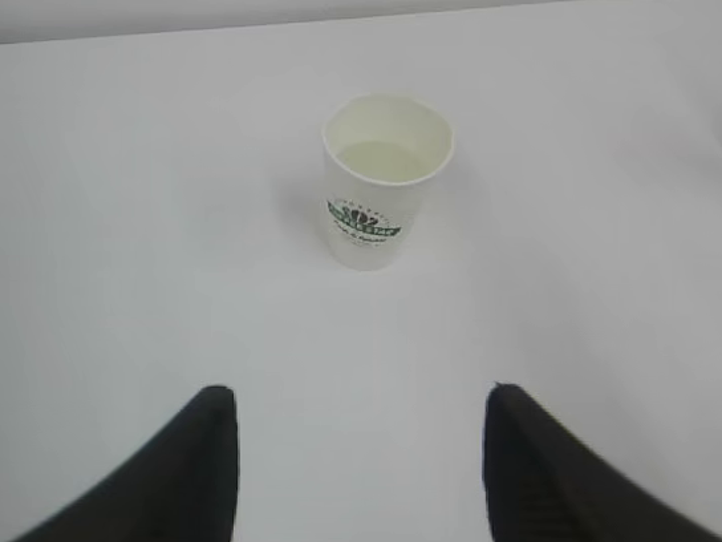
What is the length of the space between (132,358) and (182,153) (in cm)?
19.3

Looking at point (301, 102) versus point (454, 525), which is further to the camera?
point (301, 102)

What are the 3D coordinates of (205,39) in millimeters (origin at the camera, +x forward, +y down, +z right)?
(635, -226, -152)

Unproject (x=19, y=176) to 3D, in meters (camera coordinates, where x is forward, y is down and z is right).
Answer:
(0.513, -0.075, -0.269)

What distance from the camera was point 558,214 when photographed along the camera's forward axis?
56.3 centimetres

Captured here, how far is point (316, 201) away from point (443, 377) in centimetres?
18.1

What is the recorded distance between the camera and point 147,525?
0.077 meters

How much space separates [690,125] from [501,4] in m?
0.252

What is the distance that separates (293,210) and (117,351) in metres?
0.176

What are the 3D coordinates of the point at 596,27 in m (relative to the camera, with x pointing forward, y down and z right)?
(0.728, -0.269, 0.260)

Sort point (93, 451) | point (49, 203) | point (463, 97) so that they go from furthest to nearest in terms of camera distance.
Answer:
point (463, 97) > point (49, 203) > point (93, 451)

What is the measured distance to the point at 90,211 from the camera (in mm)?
503

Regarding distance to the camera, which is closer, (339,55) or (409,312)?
(409,312)

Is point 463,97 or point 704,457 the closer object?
point 704,457

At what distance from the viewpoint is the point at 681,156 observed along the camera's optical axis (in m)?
0.626

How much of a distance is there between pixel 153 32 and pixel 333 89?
0.655 ft

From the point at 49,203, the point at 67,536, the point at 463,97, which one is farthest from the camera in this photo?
the point at 463,97

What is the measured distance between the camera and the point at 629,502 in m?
0.079

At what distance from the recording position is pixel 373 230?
450mm

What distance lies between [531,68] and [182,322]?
442 mm

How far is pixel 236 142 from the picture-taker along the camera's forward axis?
56.4 cm

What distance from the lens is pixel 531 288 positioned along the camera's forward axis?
514 millimetres

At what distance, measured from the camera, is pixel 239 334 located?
1.510ft
